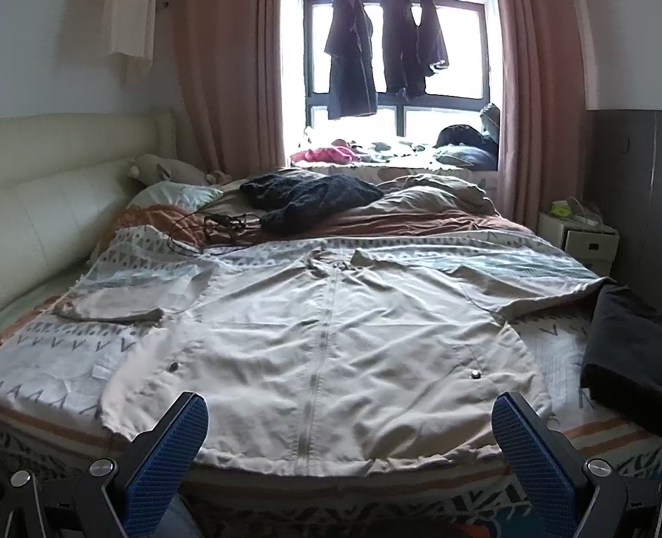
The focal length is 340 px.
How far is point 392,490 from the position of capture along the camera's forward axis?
0.300 m

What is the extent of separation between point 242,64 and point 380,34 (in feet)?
3.794

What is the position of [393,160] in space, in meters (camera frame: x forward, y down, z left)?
(2.127, -0.720, -0.400)

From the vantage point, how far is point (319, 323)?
61.1 cm

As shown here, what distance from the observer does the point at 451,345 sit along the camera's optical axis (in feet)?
1.684

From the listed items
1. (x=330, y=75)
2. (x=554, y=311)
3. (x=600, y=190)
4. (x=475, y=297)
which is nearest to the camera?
(x=554, y=311)

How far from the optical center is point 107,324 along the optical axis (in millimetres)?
638

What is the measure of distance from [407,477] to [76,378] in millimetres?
549

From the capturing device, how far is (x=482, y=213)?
1.423 m

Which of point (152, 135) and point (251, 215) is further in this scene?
point (152, 135)

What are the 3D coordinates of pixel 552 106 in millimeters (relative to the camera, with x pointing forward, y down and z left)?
(1478, -965, -1235)

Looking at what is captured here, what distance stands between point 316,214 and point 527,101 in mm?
1368

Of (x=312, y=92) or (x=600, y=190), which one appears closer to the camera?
(x=600, y=190)

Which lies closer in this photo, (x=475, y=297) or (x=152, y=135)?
(x=475, y=297)

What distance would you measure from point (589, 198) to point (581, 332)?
169.9 centimetres

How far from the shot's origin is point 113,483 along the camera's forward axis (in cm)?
5.8

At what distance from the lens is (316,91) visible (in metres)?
2.559

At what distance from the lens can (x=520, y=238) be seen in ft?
3.421

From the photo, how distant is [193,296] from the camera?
0.772 metres

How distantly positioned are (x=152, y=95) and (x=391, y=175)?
5.184ft

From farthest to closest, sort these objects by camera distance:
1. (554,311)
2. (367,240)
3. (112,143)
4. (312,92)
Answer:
(312,92), (112,143), (367,240), (554,311)

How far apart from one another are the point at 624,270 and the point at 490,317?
1.460 meters

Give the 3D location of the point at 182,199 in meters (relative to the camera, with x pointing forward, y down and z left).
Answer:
(1.266, -0.290, 0.603)
